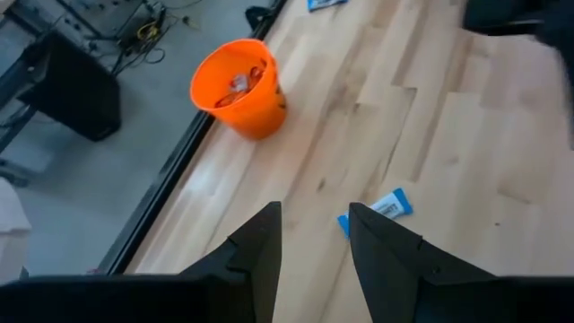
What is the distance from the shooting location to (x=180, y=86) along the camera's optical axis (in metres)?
2.189

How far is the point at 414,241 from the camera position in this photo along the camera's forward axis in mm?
74

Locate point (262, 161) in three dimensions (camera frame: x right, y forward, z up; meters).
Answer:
(-0.047, 0.505, 0.005)

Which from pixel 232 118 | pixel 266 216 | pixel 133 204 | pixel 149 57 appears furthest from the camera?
pixel 149 57

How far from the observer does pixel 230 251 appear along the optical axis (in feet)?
0.223

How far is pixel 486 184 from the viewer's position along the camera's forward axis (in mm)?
358

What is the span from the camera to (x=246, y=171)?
0.508 meters

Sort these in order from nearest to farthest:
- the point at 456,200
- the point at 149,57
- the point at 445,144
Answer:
the point at 456,200 < the point at 445,144 < the point at 149,57

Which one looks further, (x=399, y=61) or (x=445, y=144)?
(x=399, y=61)

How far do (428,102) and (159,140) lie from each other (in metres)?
1.923

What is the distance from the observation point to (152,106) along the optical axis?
2212mm

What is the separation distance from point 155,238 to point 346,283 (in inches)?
13.65

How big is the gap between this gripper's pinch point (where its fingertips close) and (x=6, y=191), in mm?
290

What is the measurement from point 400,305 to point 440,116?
416 mm

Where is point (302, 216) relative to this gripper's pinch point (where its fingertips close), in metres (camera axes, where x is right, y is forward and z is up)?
(0.009, 0.321, -0.059)

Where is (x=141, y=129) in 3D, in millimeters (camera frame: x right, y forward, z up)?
(-1094, 2134, 255)

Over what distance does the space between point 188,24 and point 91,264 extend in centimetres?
203.5

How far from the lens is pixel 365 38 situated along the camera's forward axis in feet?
1.787

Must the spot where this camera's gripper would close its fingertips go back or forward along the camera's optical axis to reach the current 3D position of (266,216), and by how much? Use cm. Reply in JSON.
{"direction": "back", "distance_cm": 1.9}

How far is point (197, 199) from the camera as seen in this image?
520mm

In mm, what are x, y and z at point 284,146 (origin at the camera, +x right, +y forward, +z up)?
(-8, 501, 30)

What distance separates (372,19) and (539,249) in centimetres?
46.2

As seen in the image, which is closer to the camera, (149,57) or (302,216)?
(302,216)

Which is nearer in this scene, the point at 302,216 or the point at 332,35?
the point at 302,216

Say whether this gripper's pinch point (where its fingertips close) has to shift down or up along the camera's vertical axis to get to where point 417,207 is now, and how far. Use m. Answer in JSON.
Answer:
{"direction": "down", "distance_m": 0.038}

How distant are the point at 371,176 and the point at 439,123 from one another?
0.404ft

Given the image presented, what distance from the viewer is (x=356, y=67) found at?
52.1 cm
